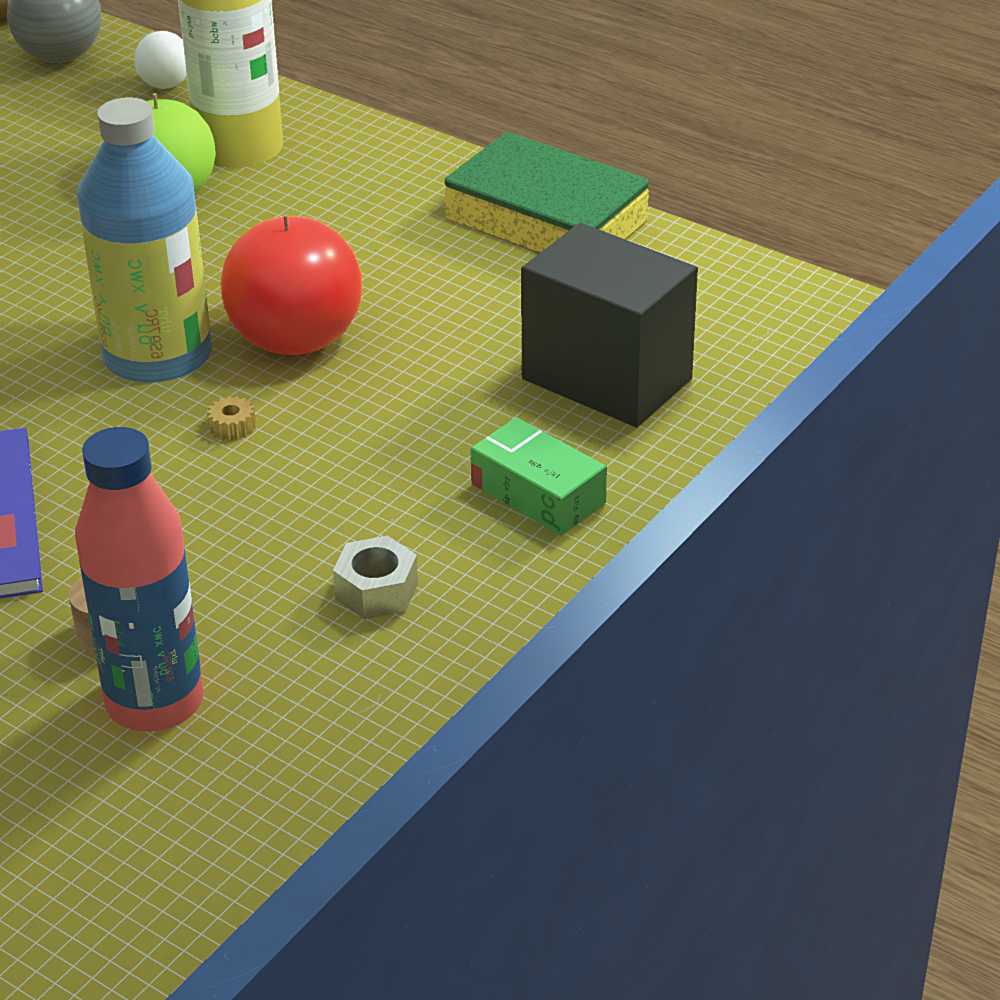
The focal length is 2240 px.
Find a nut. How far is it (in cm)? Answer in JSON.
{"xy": [375, 564], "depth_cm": 117.9}
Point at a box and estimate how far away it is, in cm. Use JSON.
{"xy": [538, 475], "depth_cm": 120.6}
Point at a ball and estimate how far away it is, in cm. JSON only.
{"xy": [161, 60], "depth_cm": 156.4}
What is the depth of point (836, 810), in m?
1.373
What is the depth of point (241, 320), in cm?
130.6
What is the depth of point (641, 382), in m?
1.262
